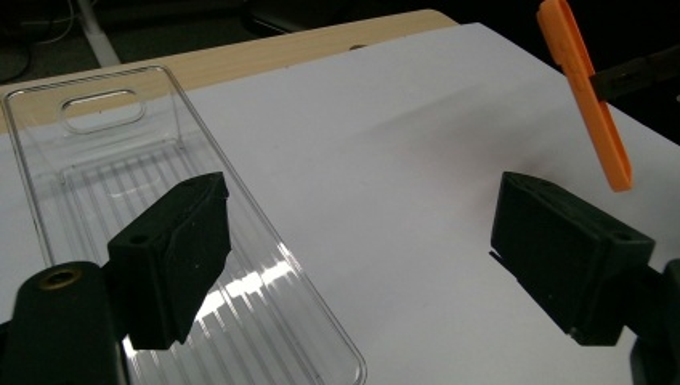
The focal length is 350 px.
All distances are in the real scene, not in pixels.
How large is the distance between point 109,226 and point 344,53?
13.30 inches

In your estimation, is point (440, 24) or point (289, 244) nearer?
point (289, 244)

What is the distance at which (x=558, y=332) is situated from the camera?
0.263 metres

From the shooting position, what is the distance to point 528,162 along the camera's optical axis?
38.5 centimetres

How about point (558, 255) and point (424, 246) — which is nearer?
point (558, 255)

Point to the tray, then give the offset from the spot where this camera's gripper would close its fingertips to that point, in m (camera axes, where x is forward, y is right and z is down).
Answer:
[121,161], offset (0.173, -0.190, -0.028)

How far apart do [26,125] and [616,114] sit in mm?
660

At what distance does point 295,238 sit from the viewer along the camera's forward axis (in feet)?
0.891

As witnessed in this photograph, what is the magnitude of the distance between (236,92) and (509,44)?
45.9 cm

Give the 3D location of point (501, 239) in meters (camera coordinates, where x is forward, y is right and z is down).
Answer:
(0.097, 0.045, 0.013)

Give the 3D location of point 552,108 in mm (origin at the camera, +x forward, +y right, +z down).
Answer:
(468, 288, -114)

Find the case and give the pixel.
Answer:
(586,89)

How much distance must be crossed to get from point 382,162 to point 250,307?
0.601 ft

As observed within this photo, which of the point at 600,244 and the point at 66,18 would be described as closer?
the point at 600,244

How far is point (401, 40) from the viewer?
503 millimetres

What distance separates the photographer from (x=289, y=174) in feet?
1.021

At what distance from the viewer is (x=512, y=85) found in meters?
0.486

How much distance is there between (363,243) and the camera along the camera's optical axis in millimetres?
280

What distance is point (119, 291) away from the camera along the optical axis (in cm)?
6.7
